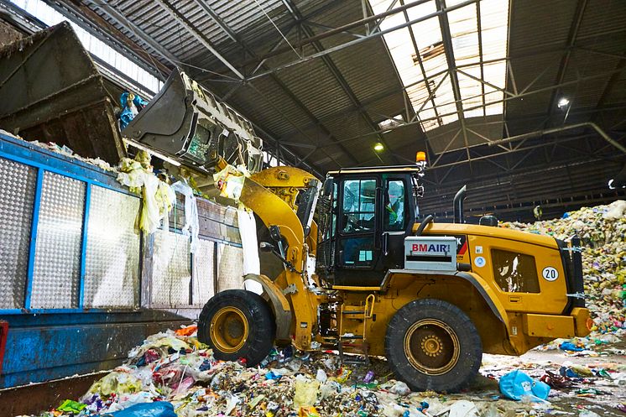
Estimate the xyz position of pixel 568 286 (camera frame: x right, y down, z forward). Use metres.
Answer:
(2.48, 0.76, 3.86)

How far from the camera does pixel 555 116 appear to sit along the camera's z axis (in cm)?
1306

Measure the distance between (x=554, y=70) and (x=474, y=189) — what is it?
253 inches

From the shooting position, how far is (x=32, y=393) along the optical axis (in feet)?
11.1

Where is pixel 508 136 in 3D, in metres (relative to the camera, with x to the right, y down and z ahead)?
(6.74, -2.49, 13.76)

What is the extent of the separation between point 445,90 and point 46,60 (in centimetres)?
924

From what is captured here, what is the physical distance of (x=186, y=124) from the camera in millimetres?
4535

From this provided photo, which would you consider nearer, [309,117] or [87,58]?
[87,58]

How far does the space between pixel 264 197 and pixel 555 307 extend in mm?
3223

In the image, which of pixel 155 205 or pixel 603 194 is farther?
pixel 603 194

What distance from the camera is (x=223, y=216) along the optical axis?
6562 mm

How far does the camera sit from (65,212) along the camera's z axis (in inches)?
154

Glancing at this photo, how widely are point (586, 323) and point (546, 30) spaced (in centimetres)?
764

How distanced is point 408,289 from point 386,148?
32.5ft

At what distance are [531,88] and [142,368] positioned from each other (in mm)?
11724

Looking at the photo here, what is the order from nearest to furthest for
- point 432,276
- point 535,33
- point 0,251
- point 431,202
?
1. point 0,251
2. point 432,276
3. point 535,33
4. point 431,202

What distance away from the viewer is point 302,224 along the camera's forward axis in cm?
480

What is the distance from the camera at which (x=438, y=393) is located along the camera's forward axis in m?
3.45

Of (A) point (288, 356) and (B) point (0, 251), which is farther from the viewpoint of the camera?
(A) point (288, 356)

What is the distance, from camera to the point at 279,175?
16.6ft

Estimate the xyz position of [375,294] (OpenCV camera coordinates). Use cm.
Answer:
(65, 90, 415)

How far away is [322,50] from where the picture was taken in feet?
26.5

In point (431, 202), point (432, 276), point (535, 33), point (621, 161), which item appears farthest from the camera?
point (431, 202)
